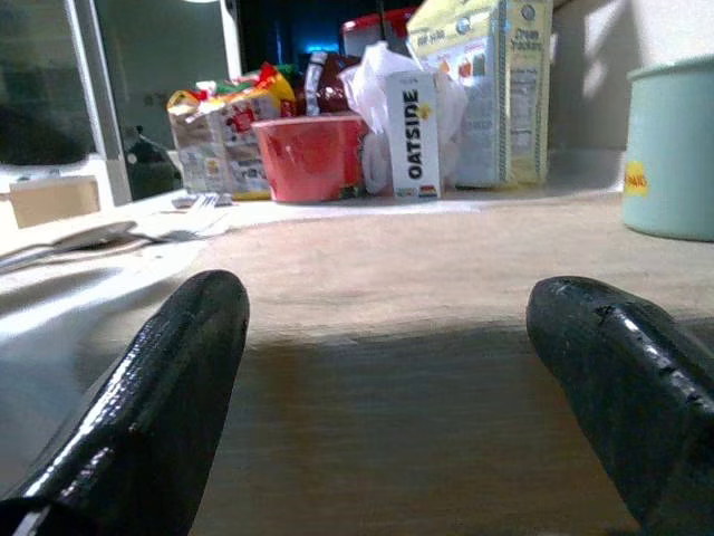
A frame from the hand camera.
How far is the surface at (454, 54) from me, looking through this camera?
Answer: Roughly 43.3 centimeters from the viewpoint.
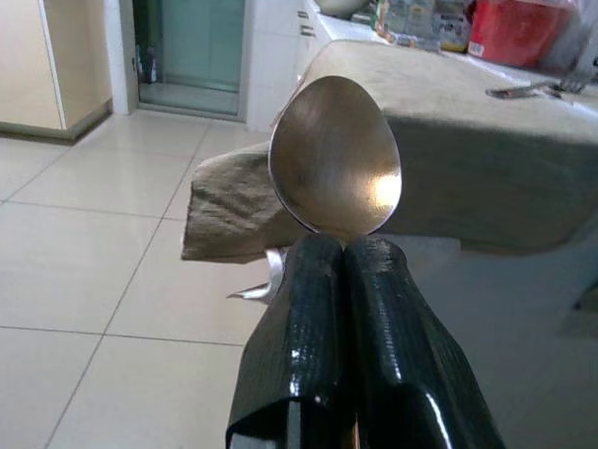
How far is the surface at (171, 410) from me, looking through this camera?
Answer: Roughly 82.1 centimeters from the viewpoint.
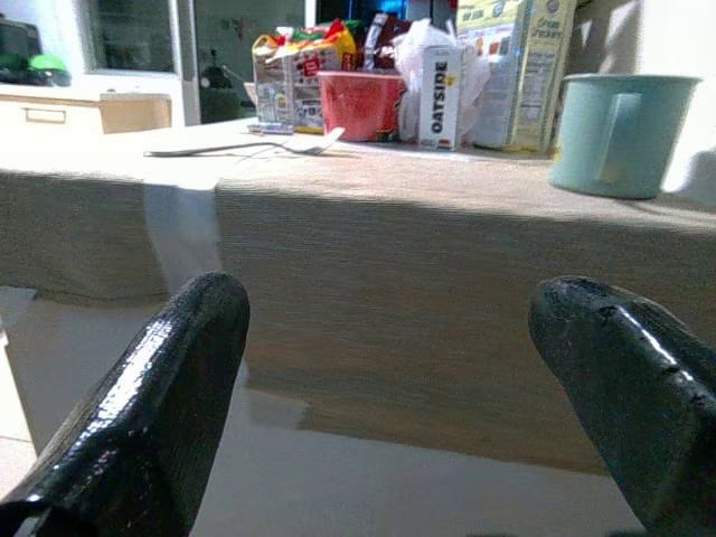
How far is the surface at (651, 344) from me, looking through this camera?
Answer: Roughly 6.7 centimeters from the viewpoint.
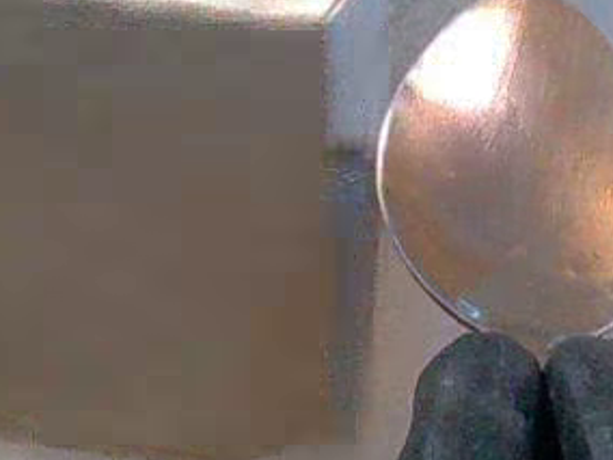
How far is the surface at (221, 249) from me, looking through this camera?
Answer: Roughly 28.1 centimeters from the viewpoint.
